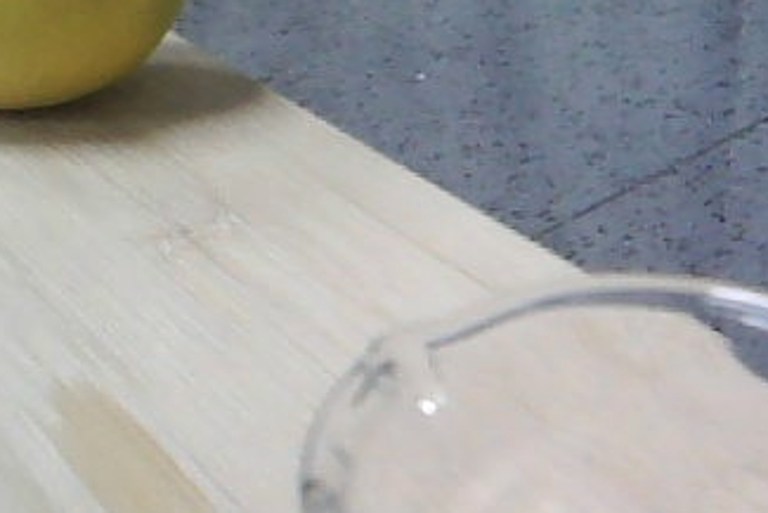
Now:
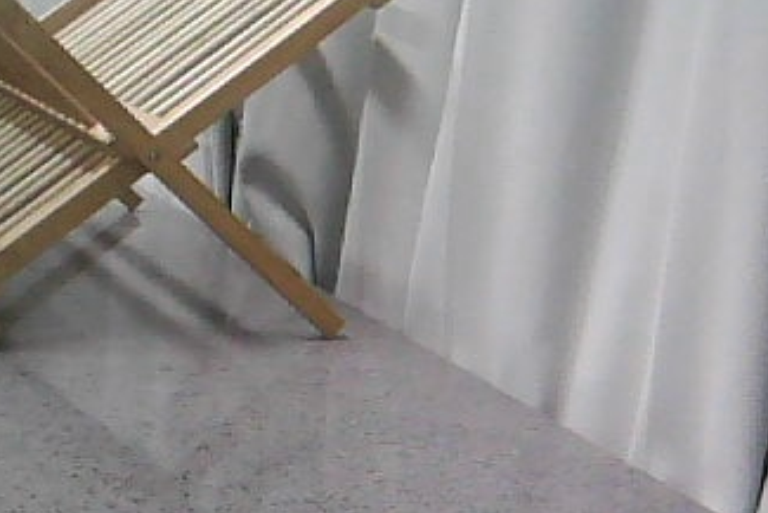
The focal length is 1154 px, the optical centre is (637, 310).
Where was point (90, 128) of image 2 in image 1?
out of view
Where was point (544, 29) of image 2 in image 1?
out of view
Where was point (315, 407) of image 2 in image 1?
out of view
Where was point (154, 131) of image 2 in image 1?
out of view
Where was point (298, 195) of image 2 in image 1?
out of view
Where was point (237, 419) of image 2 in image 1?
out of view
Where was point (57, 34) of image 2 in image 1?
out of view
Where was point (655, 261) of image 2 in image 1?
out of view
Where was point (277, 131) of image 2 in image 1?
out of view
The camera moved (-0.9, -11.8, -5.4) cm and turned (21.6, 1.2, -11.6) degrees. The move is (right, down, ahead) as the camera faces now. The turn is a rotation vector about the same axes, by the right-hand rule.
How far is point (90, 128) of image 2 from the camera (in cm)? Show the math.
Same point in image 1: out of view, so can't triangulate
Depth by eye ~ 77.1 cm
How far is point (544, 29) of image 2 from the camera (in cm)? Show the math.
Same point in image 1: out of view, so can't triangulate
Depth by eye ~ 76.3 cm
